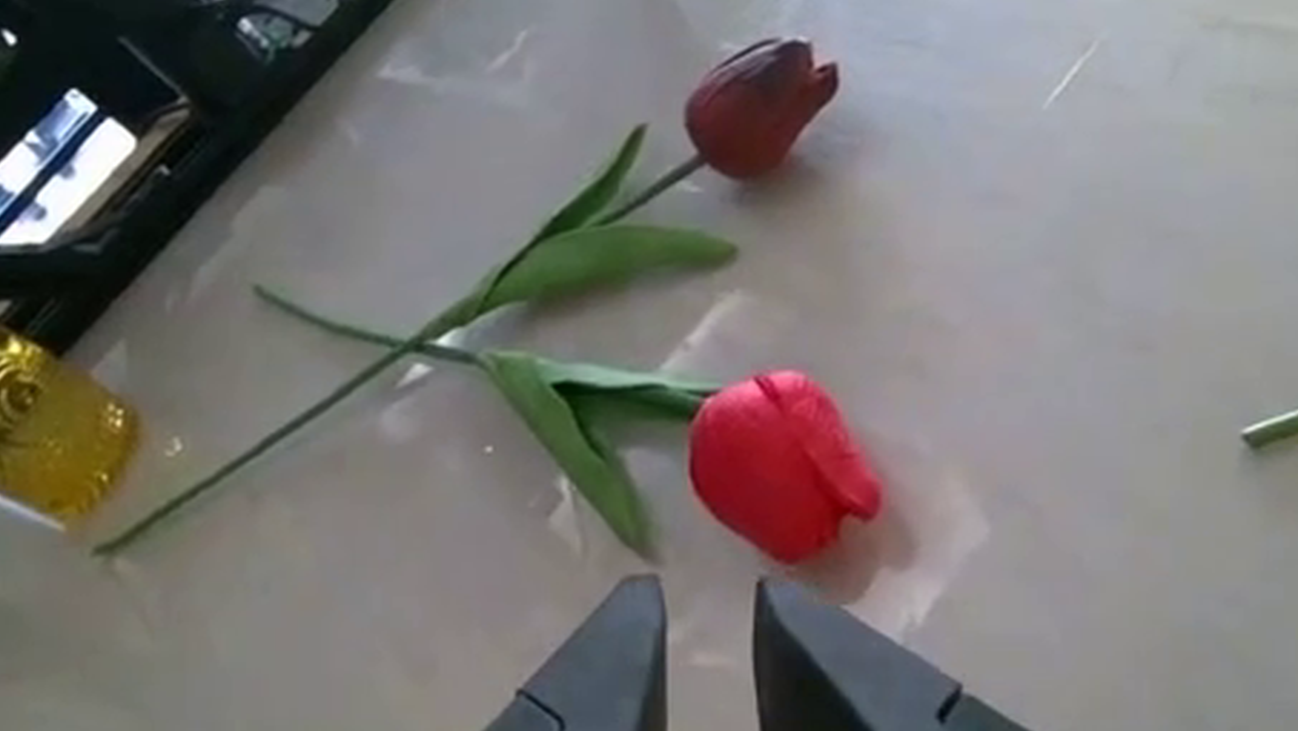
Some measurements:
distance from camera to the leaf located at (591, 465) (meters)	0.262
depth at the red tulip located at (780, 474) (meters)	0.206
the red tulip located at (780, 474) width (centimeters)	3.6
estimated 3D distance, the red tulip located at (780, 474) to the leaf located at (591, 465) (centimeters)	7.2
